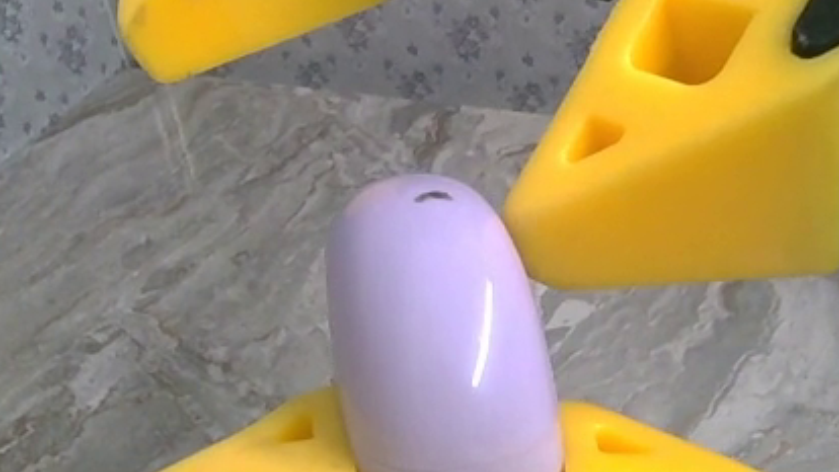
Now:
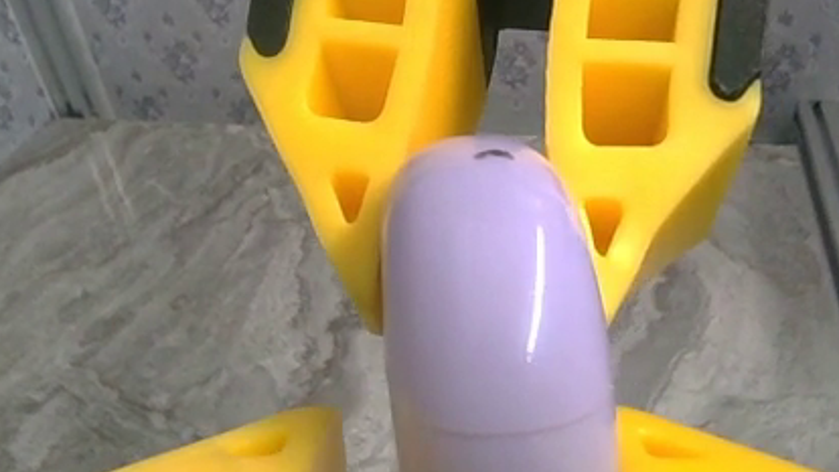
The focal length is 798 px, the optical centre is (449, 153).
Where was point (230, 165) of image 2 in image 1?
[296, 127]
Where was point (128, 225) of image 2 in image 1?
[193, 179]
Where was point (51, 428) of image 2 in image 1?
[111, 369]
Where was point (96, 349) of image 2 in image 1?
[157, 296]
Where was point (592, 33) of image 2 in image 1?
moved
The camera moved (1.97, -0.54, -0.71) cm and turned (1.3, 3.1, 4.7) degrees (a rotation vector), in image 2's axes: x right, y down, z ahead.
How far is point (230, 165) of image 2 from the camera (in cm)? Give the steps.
In image 1: (296, 127)
Lens distortion: small
With the camera's turn undone = (296, 127) rotated by (-1.3, -3.1, -4.7) degrees = (250, 159)
Shift in x = 250 - 230 = 20 px
Pixels from centre = 250 - 449 = -199 px
Depth = (focal length * move right - pixels from centre * move ahead) / shift = (798 * 1.97 - (-199) * (-0.71)) / 20 = (1572.06 - 141.29) / 20 = 1430.77 / 20 = 71.5 cm
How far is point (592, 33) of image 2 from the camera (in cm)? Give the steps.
In image 1: it moved, so can't triangulate
Estimated depth: about 10.3 cm
